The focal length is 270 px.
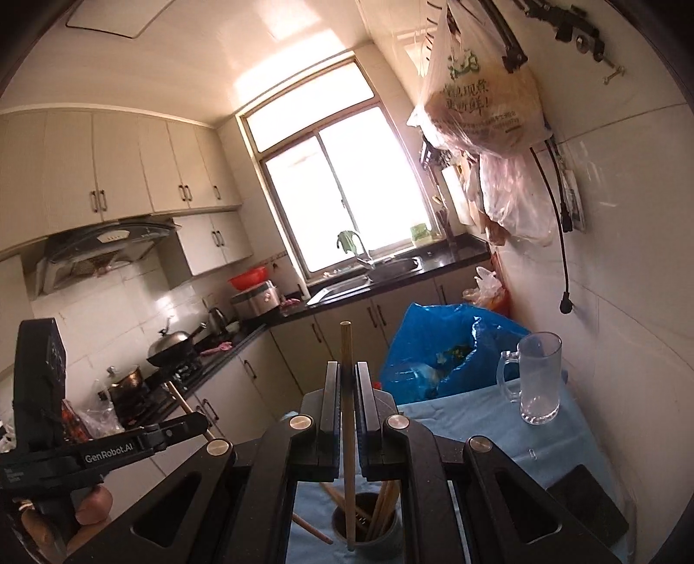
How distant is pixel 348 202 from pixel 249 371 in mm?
1414

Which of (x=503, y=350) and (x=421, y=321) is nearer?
(x=503, y=350)

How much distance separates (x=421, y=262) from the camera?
1.585 m

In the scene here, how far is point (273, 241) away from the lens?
2.121 meters

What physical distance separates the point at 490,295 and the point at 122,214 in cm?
187.1

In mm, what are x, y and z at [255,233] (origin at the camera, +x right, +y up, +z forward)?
(-738, 569, 2138)

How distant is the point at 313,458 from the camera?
0.067 metres

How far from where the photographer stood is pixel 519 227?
1.612 ft

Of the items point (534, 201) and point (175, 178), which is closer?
point (534, 201)

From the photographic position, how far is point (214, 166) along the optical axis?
5.908ft

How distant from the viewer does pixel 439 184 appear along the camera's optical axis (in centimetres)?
150.8

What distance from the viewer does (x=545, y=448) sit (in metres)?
0.285

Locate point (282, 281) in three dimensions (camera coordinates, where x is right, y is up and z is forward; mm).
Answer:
(-504, 157, 2206)

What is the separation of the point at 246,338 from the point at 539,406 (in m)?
1.491

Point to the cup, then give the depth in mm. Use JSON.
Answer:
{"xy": [369, 527], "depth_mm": 250}

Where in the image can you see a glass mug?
(538, 378)

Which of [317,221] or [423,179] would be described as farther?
[317,221]

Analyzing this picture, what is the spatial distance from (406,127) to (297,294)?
61.13 inches

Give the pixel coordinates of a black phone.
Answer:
(586, 499)

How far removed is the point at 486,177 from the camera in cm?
48.9
